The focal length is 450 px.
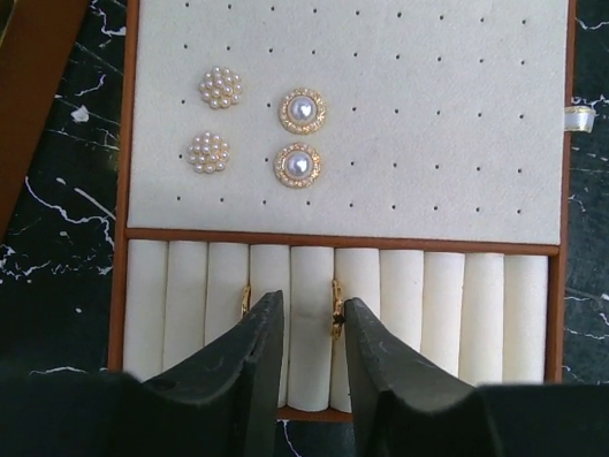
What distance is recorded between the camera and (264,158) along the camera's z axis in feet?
0.503

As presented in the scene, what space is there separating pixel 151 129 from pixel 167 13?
0.040m

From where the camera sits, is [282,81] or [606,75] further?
[606,75]

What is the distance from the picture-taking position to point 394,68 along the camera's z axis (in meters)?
0.154

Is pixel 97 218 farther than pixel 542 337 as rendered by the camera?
Yes

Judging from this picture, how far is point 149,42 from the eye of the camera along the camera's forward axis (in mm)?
156

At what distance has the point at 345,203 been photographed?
152 mm

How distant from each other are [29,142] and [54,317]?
66mm

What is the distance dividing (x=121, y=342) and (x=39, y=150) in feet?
0.272

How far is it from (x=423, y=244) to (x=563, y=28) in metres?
0.090

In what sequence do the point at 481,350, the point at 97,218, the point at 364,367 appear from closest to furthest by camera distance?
the point at 364,367
the point at 481,350
the point at 97,218

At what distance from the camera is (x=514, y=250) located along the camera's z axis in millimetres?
151

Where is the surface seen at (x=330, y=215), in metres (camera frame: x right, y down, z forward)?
(0.009, -0.004, 0.152)

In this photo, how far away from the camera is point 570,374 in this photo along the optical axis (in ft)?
0.566

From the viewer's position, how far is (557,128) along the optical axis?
6.01 inches

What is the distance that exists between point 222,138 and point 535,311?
0.123 m

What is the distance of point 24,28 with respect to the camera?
150mm

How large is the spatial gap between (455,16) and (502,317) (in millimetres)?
105

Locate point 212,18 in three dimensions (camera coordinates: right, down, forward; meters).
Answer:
(-0.031, -0.071, 0.156)

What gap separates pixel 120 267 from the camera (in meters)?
0.153

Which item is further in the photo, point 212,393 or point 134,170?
point 134,170

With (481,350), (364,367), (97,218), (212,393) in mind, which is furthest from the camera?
(97,218)

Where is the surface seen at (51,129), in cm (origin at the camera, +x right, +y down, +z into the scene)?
(-9.8, -3.8, 17.8)
